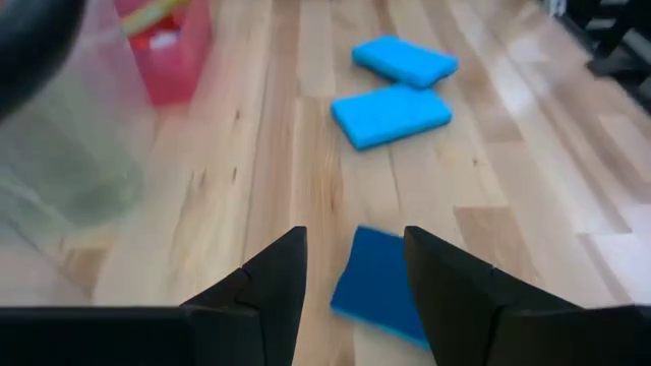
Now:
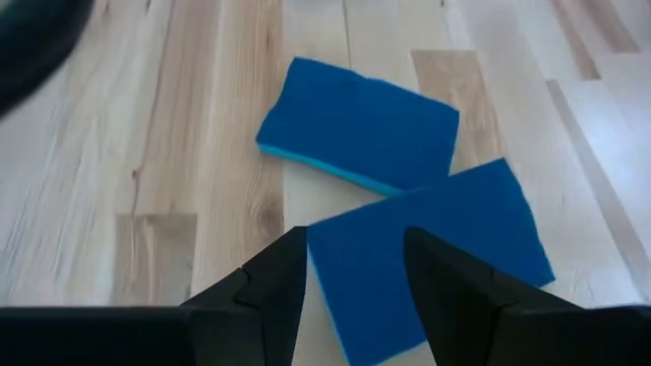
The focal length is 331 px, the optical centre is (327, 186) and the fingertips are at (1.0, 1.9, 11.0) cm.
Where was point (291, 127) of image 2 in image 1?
[355, 291]
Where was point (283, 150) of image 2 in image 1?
[350, 314]
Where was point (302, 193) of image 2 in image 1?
[368, 352]
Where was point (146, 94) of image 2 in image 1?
[235, 257]
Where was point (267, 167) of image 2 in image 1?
[339, 329]
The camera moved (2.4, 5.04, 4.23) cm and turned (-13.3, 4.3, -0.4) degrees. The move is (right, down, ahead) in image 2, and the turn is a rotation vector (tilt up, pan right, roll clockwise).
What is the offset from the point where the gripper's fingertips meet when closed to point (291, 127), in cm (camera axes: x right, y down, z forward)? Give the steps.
In image 1: (355, 291)
Lens distortion: small
Without the rotation = (355, 291) rotated by (13.3, -4.3, 0.4) degrees = (329, 211)
Disparity in y = 211 − 127 = 84 px
Pixels from centre = 211 − 186 = 25 px
Depth = (focal length × move down − pixels from centre × move ahead) ÷ disparity = (331 × 5.04 − 25 × 4.23) ÷ 84 = (1668.24 − 105.75) ÷ 84 = 1562.49 ÷ 84 = 18.6 cm
Right of the camera = (x − centre x) × depth ÷ focal length = (291 − 327) × 18.6 ÷ 331 = -2.0 cm
Down from the camera = (y − centre y) × depth ÷ focal length = (127 − 186) × 18.6 ÷ 331 = -3.3 cm
Offset = (right, down, depth) − fingertips = (-2.0, -3.3, 18.6) − (1.0, 1.9, 11.0) = (-3.0, -5.2, 7.6) cm
Between the fingers? no
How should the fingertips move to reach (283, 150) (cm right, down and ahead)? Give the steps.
In image 1: (350, 314)
Lens distortion: small
Without the rotation = (350, 314) rotated by (13.3, -4.3, 0.4) degrees = (324, 231)
Disparity in y = 231 − 150 = 81 px
Pixels from centre = 231 − 186 = 45 px
Depth = (focal length × move down − pixels from centre × move ahead) ÷ disparity = (331 × 5.04 − 45 × 4.23) ÷ 81 = (1668.24 − 190.35) ÷ 81 = 1477.89 ÷ 81 = 18.2 cm
Right of the camera = (x − centre x) × depth ÷ focal length = (283 − 327) × 18.2 ÷ 331 = -2.4 cm
Down from the camera = (y − centre y) × depth ÷ focal length = (150 − 186) × 18.2 ÷ 331 = -2.0 cm
Offset = (right, down, depth) − fingertips = (-2.4, -2.0, 18.2) − (1.0, 1.9, 11.0) = (-3.4, -3.9, 7.2) cm
Between the fingers? no
